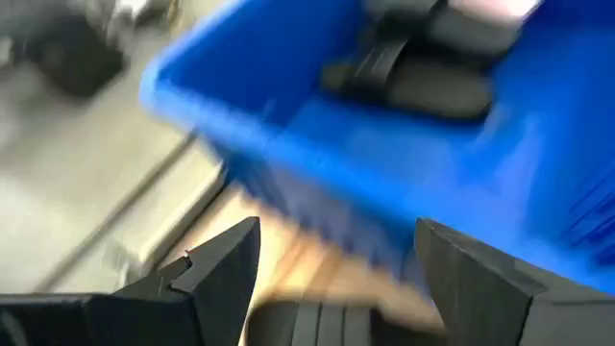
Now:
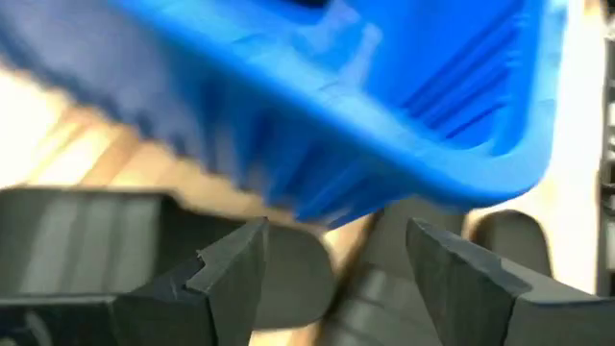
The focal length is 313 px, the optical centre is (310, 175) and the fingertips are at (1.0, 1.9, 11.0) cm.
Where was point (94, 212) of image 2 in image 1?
[323, 321]
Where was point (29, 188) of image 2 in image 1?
[276, 301]
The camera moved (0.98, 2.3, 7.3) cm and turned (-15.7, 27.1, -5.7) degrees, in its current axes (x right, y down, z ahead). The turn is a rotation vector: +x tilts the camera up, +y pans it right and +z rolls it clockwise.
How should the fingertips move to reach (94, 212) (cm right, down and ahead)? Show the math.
Same point in image 1: (323, 321)
Lens distortion: small
Corrected for the turn = (323, 321) rotated by (15.7, -27.1, 5.7) degrees = (160, 228)
Parallax in x = 160 − 94 = 66 px
Pixels from centre = 160 − 310 = -150 px
Depth = (focal length × move right − pixels from centre × move ahead) / parallax = (313 × 0.98 − (-150) × 7.3) / 66 = (306.74 − (-1095)) / 66 = 1401.74 / 66 = 21.2 cm
Right of the camera = (x − centre x) × depth / focal length = (94 − 310) × 21.2 / 313 = -14.6 cm
Down from the camera = (y − centre y) × depth / focal length = (212 − 175) × 21.2 / 313 = 2.5 cm
Offset = (right, down, depth) − fingertips = (-14.6, 2.5, 21.2) − (1.0, 1.9, 11.0) = (-15.6, 0.6, 10.2) cm
Would closing now pinch that exact spot? no
